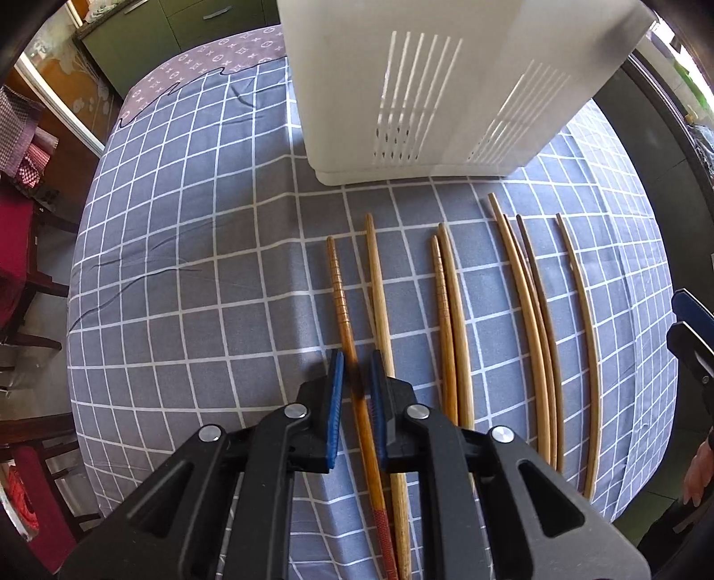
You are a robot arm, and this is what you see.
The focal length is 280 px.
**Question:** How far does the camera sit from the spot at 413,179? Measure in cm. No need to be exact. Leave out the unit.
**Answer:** 15

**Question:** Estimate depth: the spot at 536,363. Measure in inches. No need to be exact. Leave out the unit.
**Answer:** 5

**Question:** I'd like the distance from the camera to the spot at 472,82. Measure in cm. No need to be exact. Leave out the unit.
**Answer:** 7

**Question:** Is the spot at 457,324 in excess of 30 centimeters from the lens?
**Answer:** No

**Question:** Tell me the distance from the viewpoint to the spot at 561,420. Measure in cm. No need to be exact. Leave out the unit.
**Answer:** 12

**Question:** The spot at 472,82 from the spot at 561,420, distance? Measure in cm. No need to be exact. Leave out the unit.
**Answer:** 19

